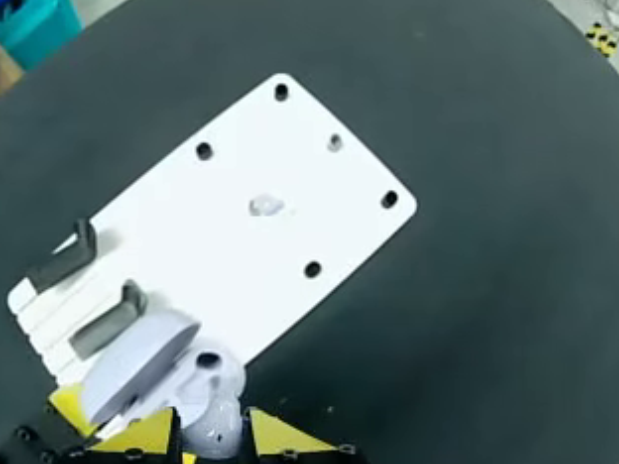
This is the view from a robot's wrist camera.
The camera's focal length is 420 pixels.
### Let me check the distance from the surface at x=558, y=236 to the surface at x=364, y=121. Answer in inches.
Estimated: 8.2 in.

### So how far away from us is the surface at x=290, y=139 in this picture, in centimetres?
Maybe 32.2 cm.

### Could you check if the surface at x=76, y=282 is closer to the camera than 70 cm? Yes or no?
yes

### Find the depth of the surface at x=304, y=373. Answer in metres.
The surface at x=304, y=373 sits about 0.289 m away.

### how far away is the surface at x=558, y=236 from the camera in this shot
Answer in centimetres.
That's 34.0 cm.

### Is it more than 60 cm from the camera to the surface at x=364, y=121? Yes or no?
no

